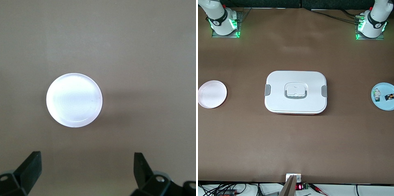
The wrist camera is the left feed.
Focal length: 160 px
### Gripper-frame vertical error to the pale plate at (x=75, y=100)?
Up: 0.010 meters.

### Can you see if the pale plate at (x=75, y=100) is left of the fingertips?
Options: Yes | No
Yes

### if the hand moves 0.9 meters straight ahead, does it still fall short of the pale plate at (x=75, y=100)
Options: No | Yes
No

